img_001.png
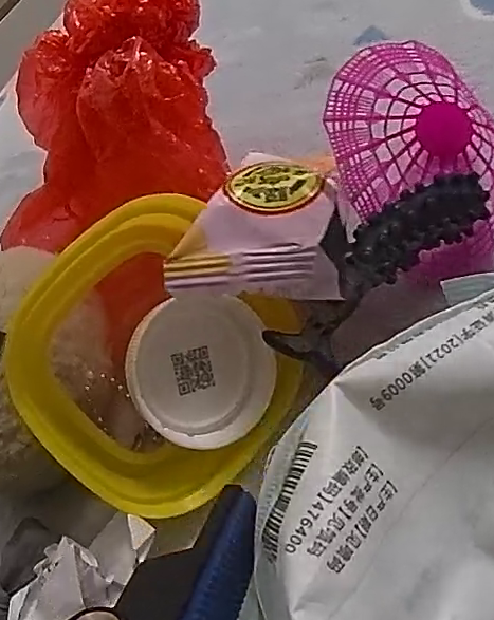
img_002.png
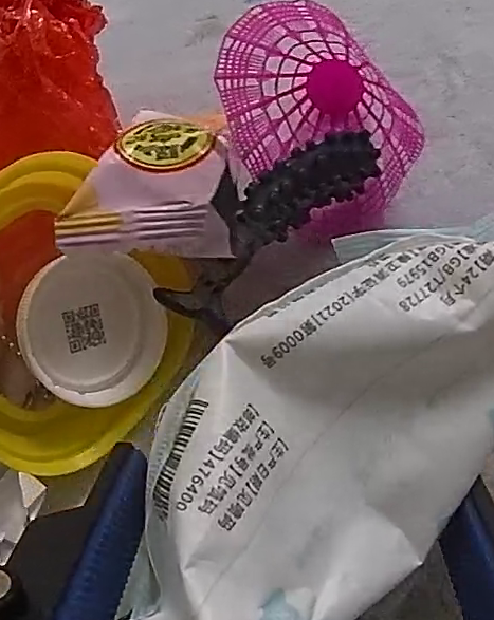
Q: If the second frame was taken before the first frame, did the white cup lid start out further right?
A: no
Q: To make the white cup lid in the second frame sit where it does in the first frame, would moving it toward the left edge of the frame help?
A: no
